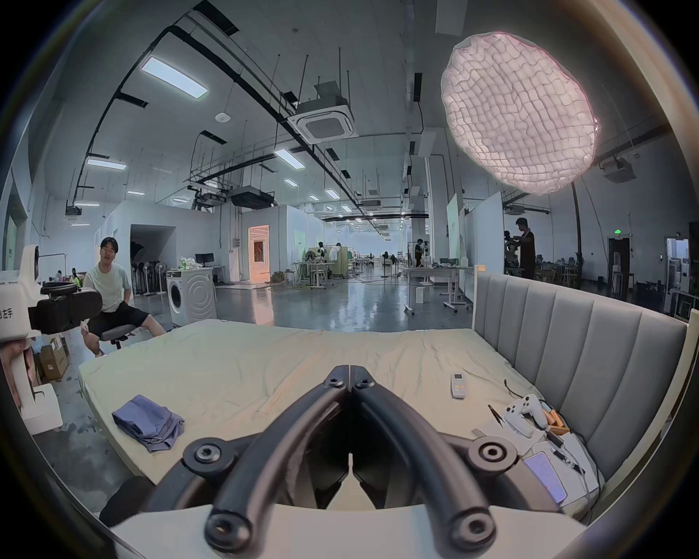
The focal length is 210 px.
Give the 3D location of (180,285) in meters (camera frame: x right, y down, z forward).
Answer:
(-2.314, 0.080, 2.212)

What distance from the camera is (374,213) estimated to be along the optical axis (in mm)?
7428

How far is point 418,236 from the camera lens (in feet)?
22.52

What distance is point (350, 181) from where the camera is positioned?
7627 millimetres

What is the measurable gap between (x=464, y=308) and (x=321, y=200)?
640.4 centimetres

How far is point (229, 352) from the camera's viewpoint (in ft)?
2.90

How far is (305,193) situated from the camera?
753.0 cm

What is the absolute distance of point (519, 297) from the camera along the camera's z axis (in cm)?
63.0

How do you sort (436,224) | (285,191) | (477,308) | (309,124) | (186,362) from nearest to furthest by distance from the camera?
(186,362) → (477,308) → (309,124) → (436,224) → (285,191)

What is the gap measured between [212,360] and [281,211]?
23.306ft

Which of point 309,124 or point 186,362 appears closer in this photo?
point 186,362

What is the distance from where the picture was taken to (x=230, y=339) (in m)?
1.05

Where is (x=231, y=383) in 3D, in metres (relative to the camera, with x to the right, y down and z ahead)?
(-0.448, 0.391, 0.636)

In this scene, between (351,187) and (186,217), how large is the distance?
6352 mm

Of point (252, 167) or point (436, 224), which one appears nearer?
point (436, 224)

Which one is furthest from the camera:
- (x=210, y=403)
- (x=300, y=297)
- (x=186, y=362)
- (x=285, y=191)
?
(x=285, y=191)

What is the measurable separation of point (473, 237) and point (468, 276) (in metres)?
0.84

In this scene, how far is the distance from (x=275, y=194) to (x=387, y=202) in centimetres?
442.2

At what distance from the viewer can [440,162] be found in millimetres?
5291

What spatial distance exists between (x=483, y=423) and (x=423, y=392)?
23.5 centimetres

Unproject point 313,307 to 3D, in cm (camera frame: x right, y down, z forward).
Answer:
(-69.7, 54.0, 391.5)

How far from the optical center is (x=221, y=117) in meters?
2.21
